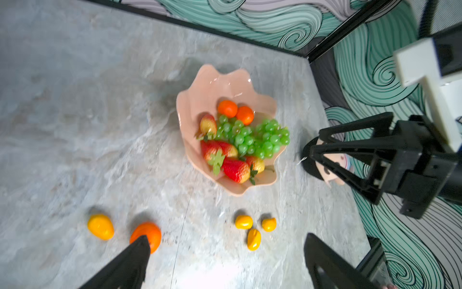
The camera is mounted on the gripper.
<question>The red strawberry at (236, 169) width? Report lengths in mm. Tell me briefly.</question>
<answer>37 mm wide.</answer>
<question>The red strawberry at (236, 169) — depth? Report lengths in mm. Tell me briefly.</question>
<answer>Its depth is about 303 mm.</answer>
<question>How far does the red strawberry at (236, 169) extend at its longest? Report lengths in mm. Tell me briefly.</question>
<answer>Maybe 55 mm.</answer>
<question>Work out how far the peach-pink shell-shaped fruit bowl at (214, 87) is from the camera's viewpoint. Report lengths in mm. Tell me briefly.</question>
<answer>About 349 mm.</answer>
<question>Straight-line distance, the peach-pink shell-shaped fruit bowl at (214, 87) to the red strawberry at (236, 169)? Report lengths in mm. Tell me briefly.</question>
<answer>Best guess: 171 mm.</answer>
